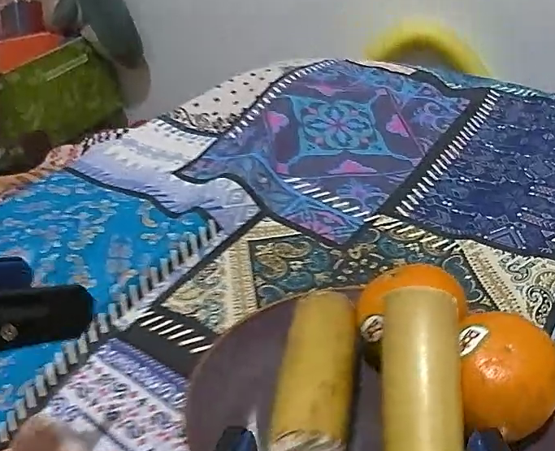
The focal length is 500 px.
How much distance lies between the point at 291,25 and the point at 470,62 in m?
0.495

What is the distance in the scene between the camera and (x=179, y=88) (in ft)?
5.237

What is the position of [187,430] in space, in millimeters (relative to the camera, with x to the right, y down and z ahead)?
(-45, 94, 222)

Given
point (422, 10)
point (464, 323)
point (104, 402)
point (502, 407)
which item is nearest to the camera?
point (502, 407)

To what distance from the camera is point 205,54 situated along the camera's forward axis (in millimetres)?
1492

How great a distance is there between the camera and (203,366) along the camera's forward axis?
259mm

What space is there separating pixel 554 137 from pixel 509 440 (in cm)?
35.0

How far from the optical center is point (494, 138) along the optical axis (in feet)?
1.561

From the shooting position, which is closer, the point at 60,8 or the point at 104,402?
the point at 104,402

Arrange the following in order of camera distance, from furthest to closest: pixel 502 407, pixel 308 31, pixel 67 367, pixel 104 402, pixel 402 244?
pixel 308 31
pixel 402 244
pixel 67 367
pixel 104 402
pixel 502 407

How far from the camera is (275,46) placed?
4.563 ft

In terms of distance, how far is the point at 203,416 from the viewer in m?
0.233

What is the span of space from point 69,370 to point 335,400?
18.4cm

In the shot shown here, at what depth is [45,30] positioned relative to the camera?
1375 millimetres

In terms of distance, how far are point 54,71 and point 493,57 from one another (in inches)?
48.50

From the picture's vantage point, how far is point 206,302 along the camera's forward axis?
1.104 feet

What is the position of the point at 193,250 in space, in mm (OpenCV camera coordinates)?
(-62, 17, 372)

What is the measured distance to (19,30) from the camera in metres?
1.298

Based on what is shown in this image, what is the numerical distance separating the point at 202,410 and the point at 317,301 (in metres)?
0.087

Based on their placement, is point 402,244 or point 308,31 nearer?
point 402,244

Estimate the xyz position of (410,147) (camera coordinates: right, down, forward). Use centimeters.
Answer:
(12.6, -7.8, 47.4)

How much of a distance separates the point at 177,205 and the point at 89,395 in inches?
7.64

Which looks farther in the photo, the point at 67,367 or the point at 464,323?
the point at 67,367
